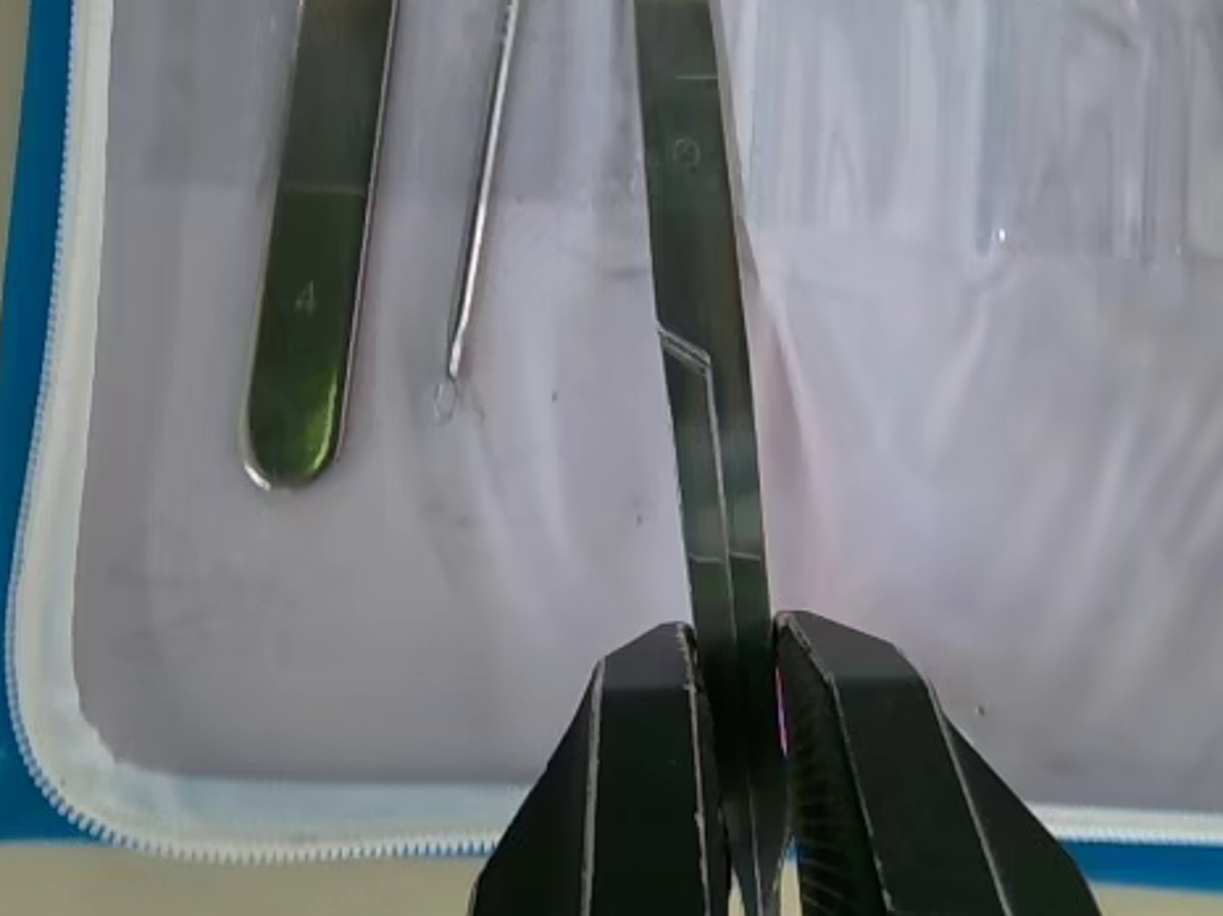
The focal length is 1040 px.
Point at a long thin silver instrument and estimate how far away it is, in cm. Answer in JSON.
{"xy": [332, 132], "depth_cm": 12.5}
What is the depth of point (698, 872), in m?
0.064
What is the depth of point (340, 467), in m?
0.130
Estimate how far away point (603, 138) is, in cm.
12.8
